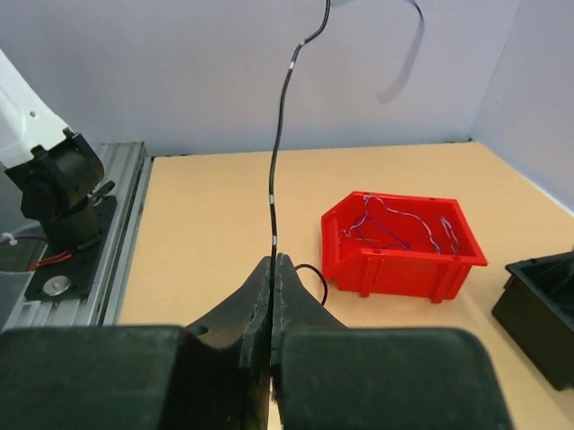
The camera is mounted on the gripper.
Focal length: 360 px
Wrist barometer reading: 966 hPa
Operator: How much distance separates the camera from the black bin at 538,305?
Robot: The camera is 35.3 cm from the black bin at 538,305.
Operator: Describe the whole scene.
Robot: A light wood-coloured tabletop stands against a pale wall, with an open container holding a few thin wires and a dark box at the right edge. On the left, part of a white and black robot arm is mounted beside a metal rail. Dark gripper fingers fill the bottom of the view, and a thin black cable runs up from them.
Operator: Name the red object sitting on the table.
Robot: A plastic bin
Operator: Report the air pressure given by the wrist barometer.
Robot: The wrist barometer reads 966 hPa.
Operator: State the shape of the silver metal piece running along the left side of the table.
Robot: It is a long, straight bar with grooves along its length.
